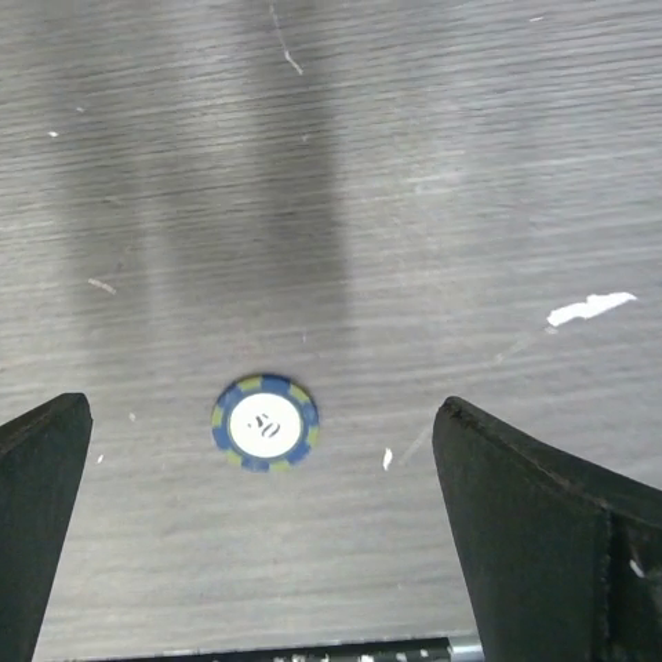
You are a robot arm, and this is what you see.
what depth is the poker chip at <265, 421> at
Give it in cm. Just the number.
22.3
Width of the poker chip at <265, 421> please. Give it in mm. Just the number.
39
